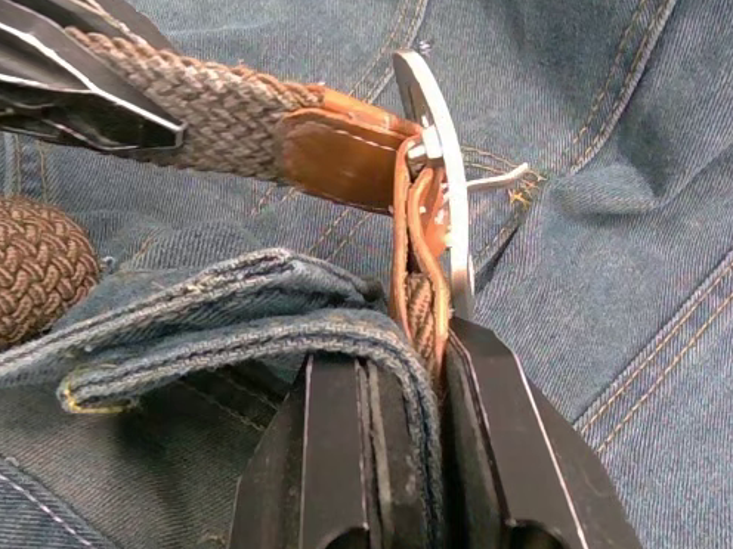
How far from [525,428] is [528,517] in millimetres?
11

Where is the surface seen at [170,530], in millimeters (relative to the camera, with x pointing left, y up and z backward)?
(36, -47, -104)

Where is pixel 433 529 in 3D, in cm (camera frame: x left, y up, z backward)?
(-0.8, -3.1, -6.9)

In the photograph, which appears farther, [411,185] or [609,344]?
[609,344]

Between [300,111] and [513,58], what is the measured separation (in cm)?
11.9

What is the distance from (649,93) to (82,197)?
18.2 cm

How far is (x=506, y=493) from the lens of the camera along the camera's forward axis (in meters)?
0.059

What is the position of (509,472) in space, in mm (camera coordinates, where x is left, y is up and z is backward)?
(-15, -21, -61)

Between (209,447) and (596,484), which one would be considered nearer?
(596,484)

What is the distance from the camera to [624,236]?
165 millimetres

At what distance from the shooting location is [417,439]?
0.070 metres

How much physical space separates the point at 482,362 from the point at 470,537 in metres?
0.021

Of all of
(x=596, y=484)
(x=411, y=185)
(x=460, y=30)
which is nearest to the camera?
(x=596, y=484)

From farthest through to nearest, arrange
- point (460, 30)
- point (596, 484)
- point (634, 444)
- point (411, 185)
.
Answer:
point (460, 30)
point (634, 444)
point (411, 185)
point (596, 484)

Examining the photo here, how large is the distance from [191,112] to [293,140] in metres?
0.021

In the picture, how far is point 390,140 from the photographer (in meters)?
0.103

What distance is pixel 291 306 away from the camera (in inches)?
3.27

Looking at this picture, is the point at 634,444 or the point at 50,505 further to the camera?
the point at 634,444

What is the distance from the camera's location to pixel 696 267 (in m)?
0.157

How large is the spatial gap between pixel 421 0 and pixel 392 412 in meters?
0.194

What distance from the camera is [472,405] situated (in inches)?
2.69

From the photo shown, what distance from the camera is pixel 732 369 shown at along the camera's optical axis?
0.146 m

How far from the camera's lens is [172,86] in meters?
0.109
